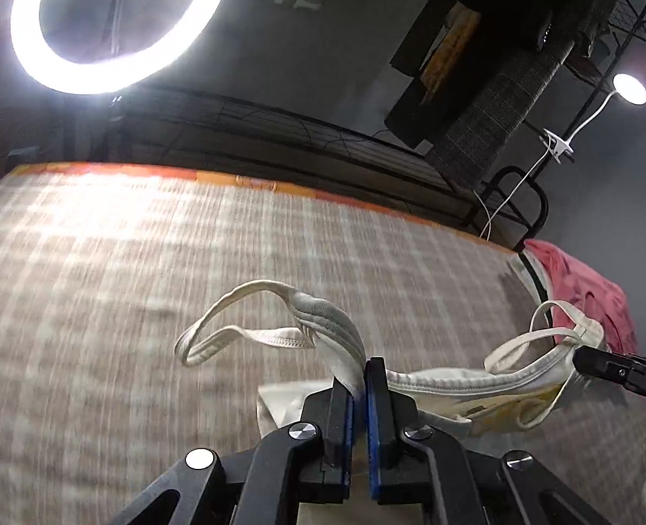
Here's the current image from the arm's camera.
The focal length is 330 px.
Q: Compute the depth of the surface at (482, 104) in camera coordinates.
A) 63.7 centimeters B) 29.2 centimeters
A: A
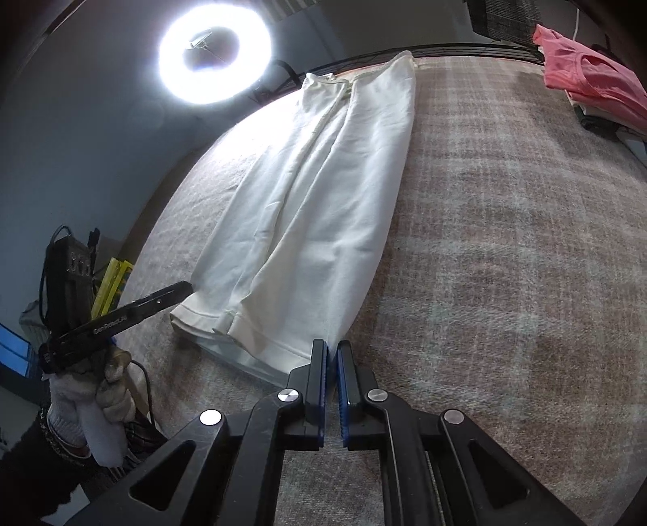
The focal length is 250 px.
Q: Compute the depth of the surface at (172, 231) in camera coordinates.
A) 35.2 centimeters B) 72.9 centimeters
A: A
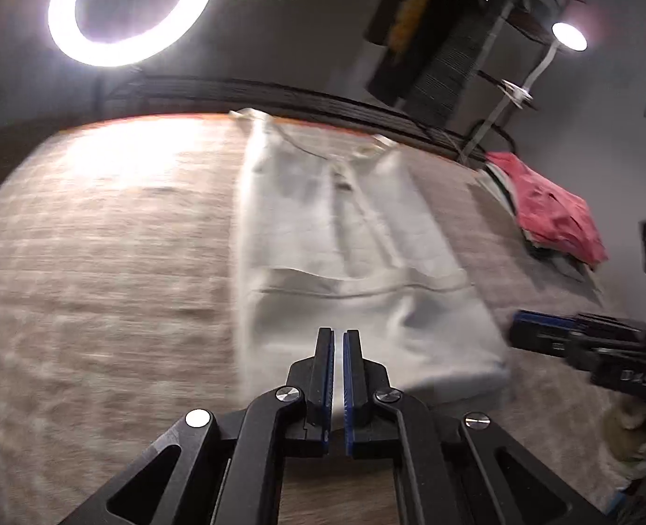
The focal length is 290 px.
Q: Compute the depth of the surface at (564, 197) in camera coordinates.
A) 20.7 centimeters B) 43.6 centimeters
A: B
